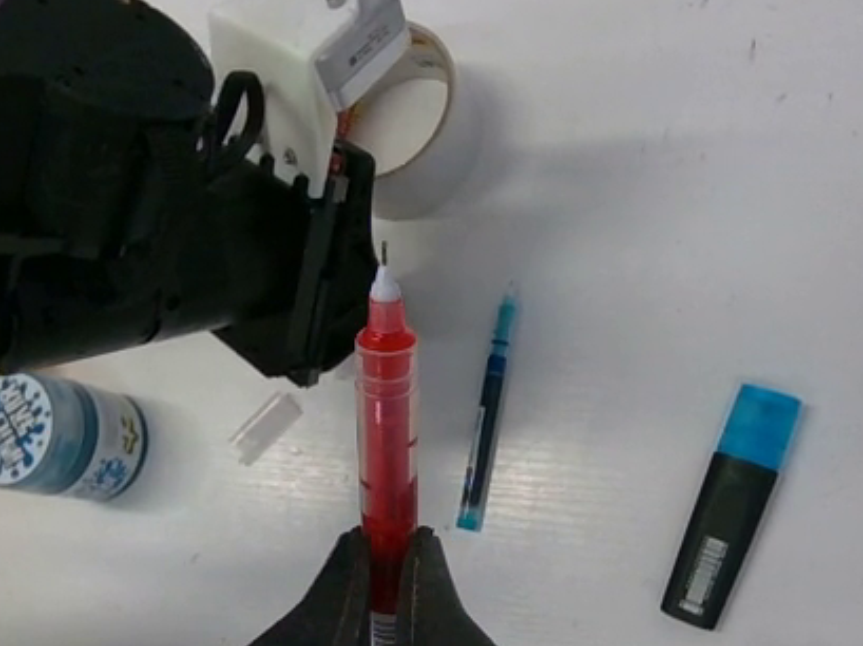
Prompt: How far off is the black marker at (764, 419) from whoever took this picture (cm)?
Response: Its depth is about 35 centimetres.

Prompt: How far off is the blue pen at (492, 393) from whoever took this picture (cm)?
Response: Its depth is about 40 centimetres.

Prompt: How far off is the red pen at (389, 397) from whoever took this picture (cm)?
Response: Its depth is about 13 centimetres.

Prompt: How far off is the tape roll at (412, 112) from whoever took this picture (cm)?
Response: Its depth is about 44 centimetres.

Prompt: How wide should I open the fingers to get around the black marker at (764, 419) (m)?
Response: Around 0.03 metres, I'd say.

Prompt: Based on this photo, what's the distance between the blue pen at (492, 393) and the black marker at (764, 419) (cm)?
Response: Roughly 12 centimetres.

